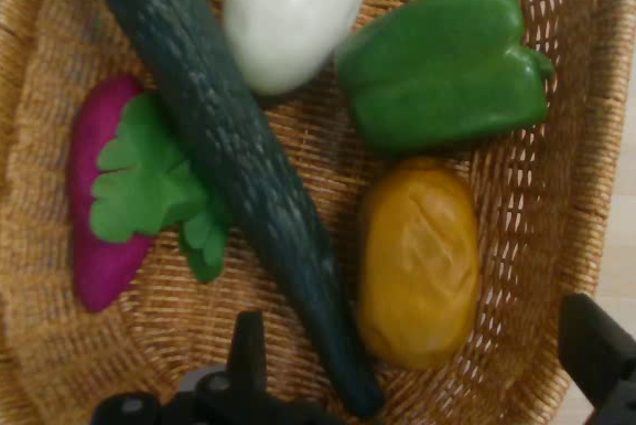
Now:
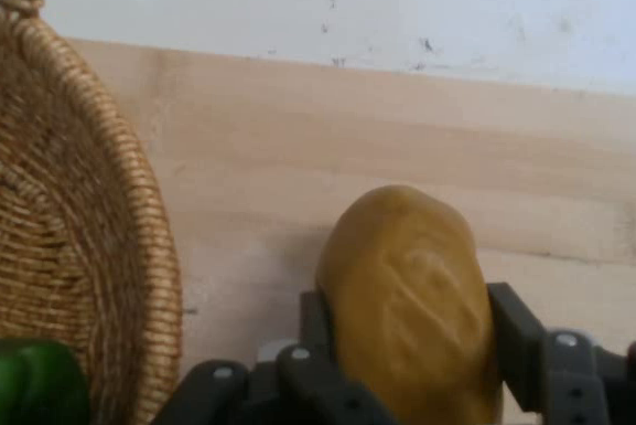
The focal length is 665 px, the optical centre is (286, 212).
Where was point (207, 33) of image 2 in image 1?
out of view
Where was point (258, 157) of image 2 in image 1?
out of view
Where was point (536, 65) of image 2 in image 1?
out of view
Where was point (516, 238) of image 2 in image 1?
out of view
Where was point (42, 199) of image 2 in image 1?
out of view
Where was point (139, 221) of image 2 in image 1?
out of view
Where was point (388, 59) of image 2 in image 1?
out of view
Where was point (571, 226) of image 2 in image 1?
out of view
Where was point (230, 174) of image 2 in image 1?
out of view
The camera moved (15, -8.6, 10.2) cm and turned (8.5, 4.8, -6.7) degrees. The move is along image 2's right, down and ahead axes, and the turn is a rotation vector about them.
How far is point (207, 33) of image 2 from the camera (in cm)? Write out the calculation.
In image 1: out of view, so can't triangulate
Estimated depth ≈ 30.0 cm
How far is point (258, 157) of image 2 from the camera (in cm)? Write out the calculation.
In image 1: out of view, so can't triangulate
Estimated depth ≈ 27.3 cm
